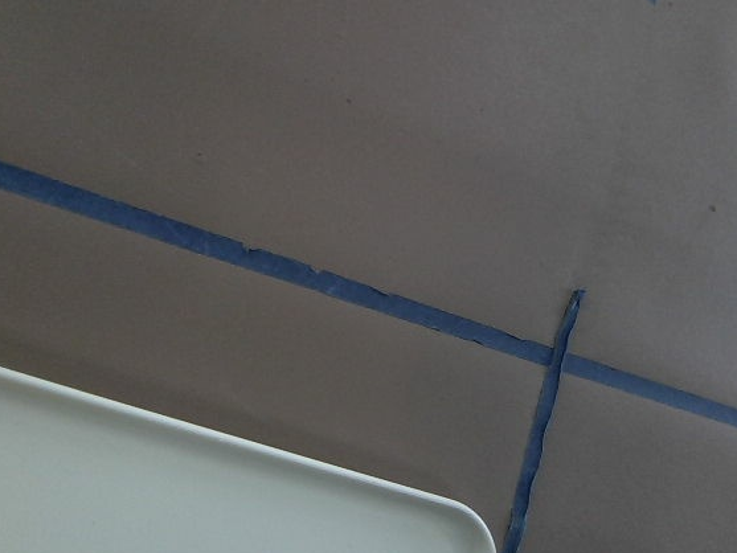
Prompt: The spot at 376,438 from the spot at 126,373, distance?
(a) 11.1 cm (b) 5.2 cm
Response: a

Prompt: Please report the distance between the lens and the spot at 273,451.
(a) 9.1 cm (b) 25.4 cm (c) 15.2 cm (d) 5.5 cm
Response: b

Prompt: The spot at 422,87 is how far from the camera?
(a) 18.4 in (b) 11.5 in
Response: b

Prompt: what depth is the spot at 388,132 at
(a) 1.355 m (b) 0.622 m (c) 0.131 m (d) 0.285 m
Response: d

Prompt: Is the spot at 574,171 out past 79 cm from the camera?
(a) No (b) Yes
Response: a

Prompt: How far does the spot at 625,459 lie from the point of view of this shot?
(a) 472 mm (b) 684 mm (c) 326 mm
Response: c

